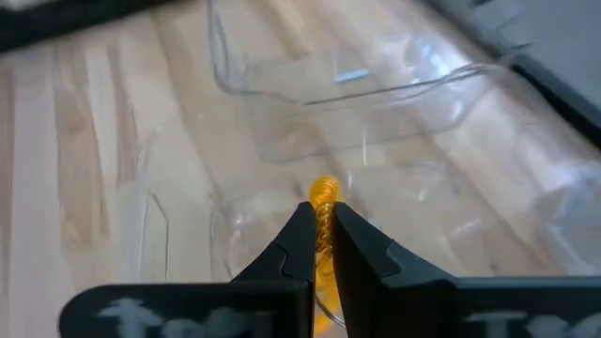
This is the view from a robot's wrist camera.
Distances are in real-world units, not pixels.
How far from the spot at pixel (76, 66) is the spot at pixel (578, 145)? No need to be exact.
23 inches
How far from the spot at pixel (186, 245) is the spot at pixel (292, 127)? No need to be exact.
6 inches
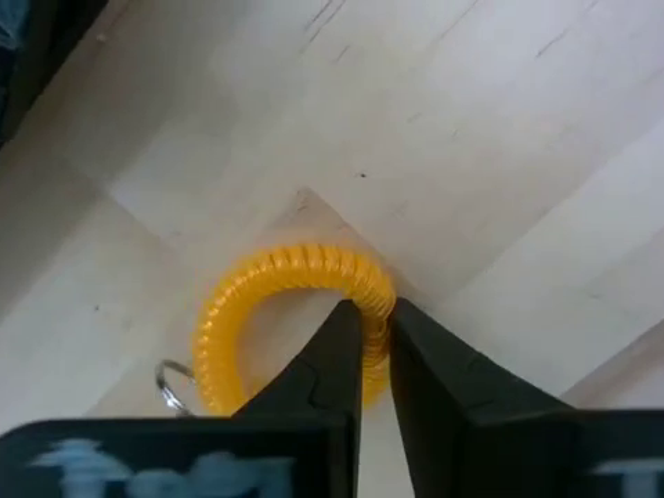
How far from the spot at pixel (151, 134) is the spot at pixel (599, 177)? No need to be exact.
4 inches
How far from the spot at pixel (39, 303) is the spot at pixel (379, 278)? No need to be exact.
3 inches
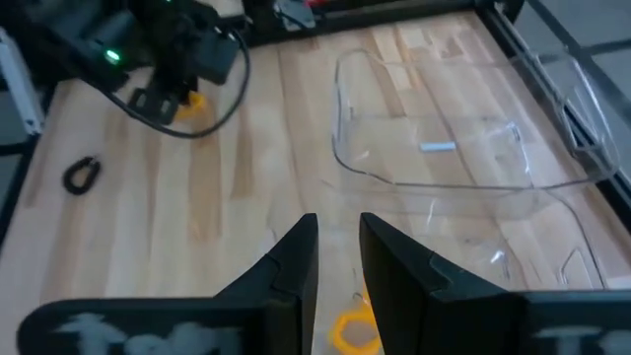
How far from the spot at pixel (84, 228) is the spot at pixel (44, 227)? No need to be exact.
2 inches
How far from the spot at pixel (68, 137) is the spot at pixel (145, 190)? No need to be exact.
7 inches
